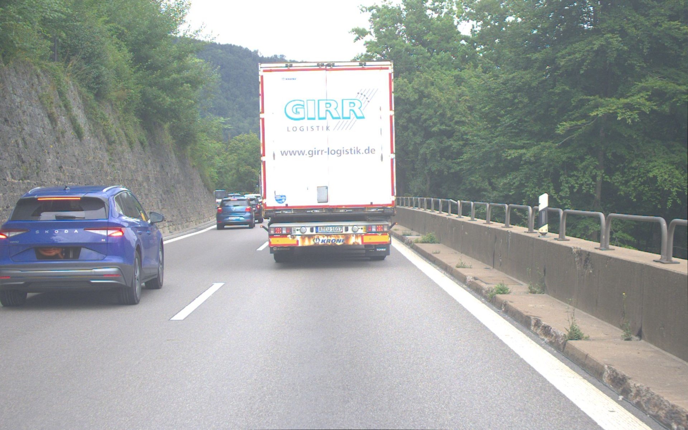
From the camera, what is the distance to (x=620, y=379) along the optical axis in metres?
9.44

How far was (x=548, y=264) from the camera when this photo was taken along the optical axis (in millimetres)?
16546

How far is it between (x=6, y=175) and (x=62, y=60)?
8.74 meters

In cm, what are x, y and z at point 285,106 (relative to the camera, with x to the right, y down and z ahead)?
(-104, -190, 2255)

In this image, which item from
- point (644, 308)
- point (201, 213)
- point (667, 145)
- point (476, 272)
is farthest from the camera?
point (201, 213)

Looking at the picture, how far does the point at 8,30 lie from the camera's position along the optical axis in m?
25.9

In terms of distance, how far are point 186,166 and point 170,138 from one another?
18.8 feet

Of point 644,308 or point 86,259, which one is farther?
point 86,259

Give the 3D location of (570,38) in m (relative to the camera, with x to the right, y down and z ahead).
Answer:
(10.59, -7.90, 56.84)

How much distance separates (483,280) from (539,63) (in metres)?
40.6

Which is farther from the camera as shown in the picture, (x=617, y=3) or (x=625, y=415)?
(x=617, y=3)

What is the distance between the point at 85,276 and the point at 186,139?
47.3 m

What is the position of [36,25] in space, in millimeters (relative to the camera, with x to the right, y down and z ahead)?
(-7593, -4574, 30514)

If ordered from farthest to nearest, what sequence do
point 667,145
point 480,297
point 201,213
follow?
point 201,213 > point 667,145 > point 480,297

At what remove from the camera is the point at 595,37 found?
178 feet

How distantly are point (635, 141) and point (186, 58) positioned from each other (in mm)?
20806

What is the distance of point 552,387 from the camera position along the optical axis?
940 cm

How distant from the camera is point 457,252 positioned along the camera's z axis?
26302 mm

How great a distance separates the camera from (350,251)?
24.6 meters

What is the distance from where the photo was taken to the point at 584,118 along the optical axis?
2528 inches

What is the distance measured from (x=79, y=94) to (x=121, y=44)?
19.0ft

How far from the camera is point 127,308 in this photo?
15458mm

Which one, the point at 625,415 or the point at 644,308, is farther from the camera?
the point at 644,308
